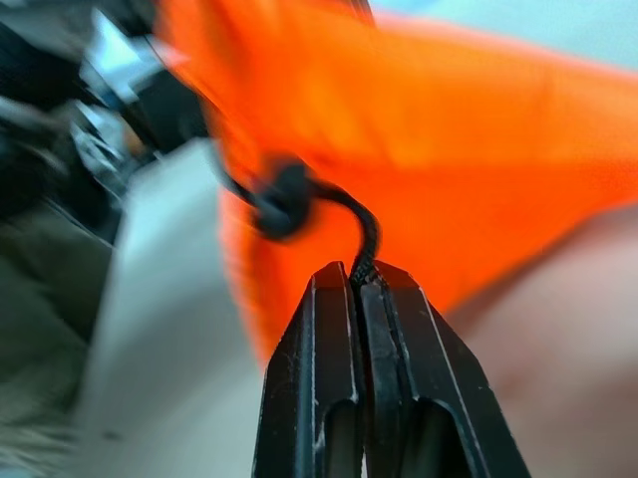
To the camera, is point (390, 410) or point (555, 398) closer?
point (390, 410)

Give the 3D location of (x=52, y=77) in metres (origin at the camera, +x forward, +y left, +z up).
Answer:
(0.234, 0.157, 0.097)

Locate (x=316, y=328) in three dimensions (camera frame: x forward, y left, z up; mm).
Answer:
(67, -1, -15)

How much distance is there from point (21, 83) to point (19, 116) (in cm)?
2.1

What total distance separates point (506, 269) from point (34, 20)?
10.96 inches

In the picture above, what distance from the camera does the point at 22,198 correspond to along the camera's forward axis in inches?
10.64

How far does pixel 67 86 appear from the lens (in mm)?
242

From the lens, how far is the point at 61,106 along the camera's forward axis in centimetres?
24.8

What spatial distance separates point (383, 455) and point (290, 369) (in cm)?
1.9

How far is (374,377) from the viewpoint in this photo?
61mm

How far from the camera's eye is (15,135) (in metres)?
0.248

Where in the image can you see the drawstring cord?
(365, 234)

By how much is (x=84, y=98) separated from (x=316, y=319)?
10.41 inches

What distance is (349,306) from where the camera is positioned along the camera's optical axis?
72 mm

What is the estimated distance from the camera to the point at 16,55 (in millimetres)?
222

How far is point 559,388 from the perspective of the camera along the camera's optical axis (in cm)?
12.7

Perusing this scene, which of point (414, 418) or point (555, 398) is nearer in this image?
point (414, 418)
